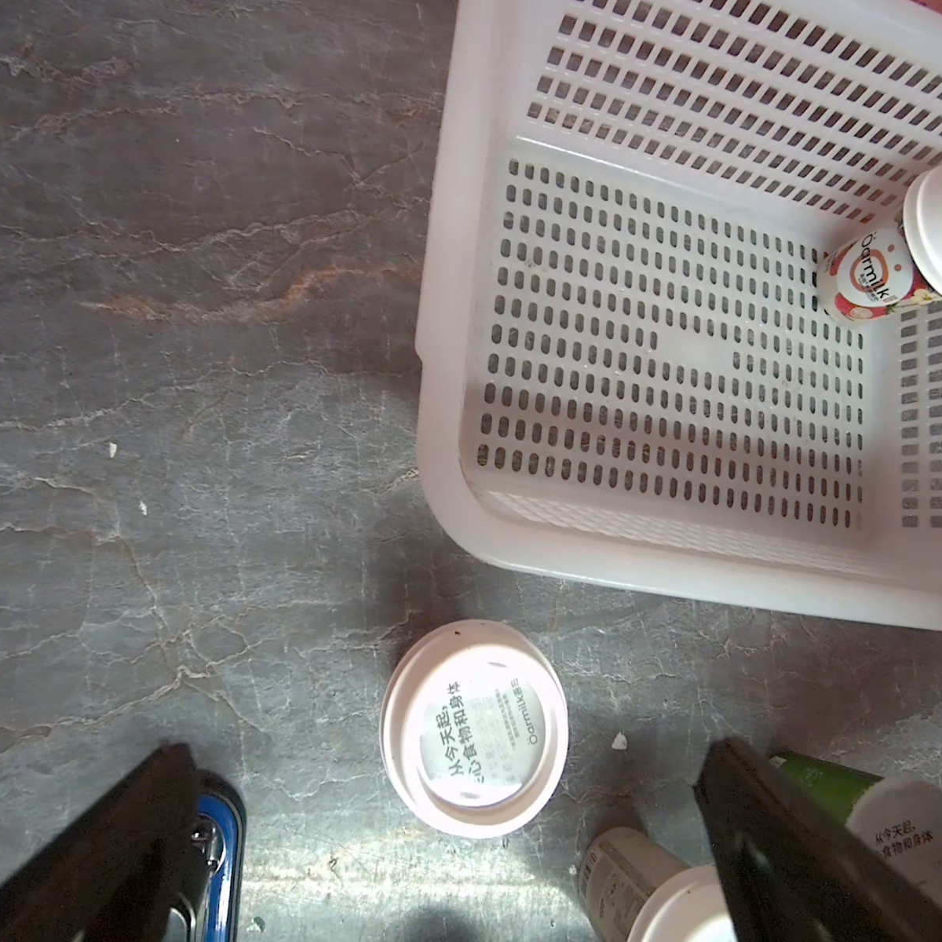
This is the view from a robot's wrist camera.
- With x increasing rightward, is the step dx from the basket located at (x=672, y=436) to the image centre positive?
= no
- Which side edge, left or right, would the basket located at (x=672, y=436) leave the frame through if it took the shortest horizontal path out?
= right
